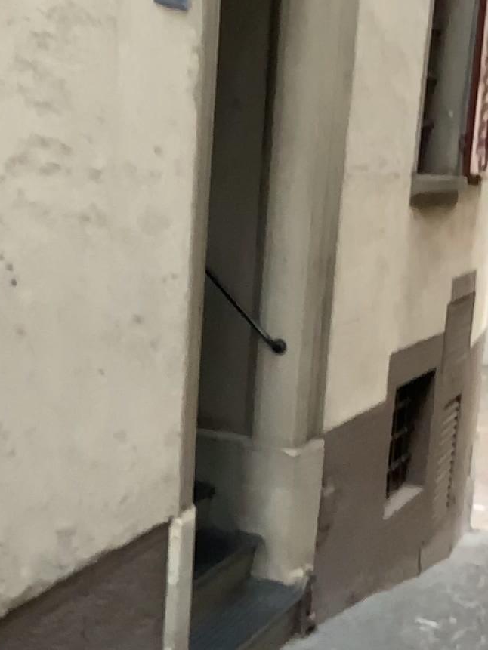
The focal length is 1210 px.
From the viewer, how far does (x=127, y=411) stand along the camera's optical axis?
11.2 ft

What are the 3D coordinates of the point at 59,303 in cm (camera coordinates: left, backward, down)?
(45, -297, -5)

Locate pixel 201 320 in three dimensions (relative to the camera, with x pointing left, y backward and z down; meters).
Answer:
(0.18, -4.95, -0.02)

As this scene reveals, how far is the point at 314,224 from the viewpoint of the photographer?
4.91 m

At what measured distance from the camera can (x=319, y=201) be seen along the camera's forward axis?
4.90 meters

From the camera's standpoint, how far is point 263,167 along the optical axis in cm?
492

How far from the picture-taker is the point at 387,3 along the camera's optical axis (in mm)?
5065

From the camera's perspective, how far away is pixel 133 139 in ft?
10.8

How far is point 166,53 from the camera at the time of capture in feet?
11.2

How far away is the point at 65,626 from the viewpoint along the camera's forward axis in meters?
3.21

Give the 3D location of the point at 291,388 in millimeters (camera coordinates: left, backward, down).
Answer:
(-195, -5015, 262)

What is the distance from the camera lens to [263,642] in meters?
4.50
